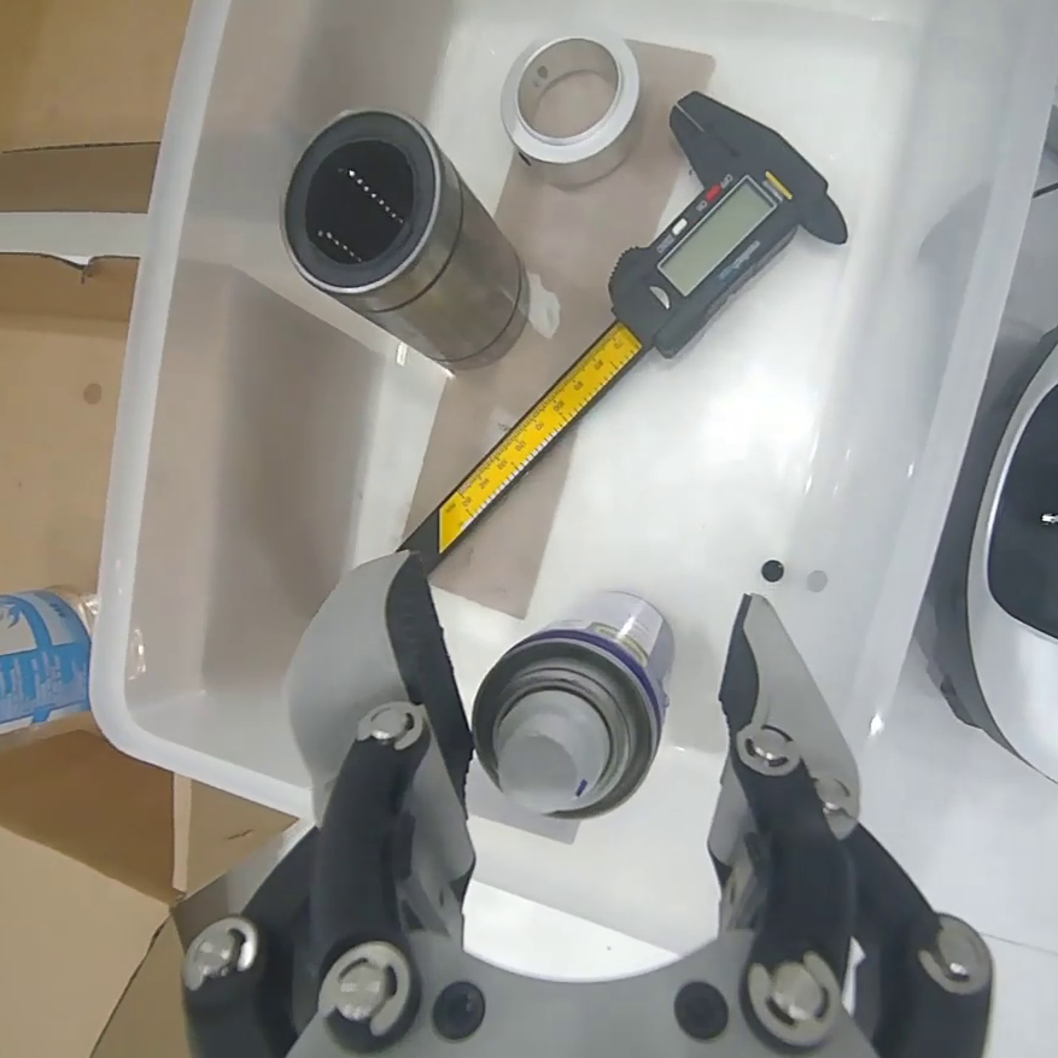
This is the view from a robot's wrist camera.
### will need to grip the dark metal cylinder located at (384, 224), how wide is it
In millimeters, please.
The dark metal cylinder located at (384, 224): about 48 mm.

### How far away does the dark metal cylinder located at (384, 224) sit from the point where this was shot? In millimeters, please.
157 mm from the camera.

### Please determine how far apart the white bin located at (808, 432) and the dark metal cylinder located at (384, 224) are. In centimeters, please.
It's about 14.9 cm.

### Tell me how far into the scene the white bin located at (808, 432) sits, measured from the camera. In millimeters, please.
Around 201 mm.

